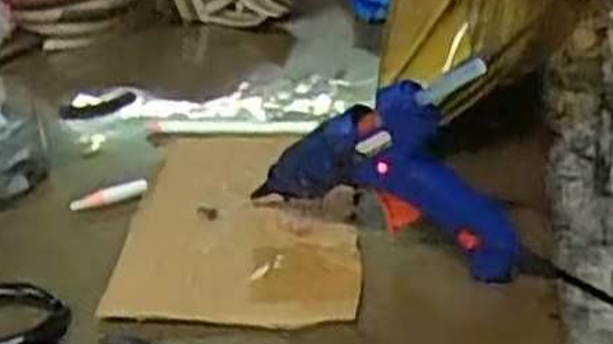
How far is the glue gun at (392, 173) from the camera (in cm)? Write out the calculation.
Edge pixels: (252, 194), (559, 273)
Actual size: about 15.6 cm
Size in pixels = sqrt((559 - 252)^2 + (273 - 194)^2) = 317 px
Focal length: about 1030 px
Depth = focal length * actual size / size in pixels = 1030 * 15.6 / 317 = 50.7 cm
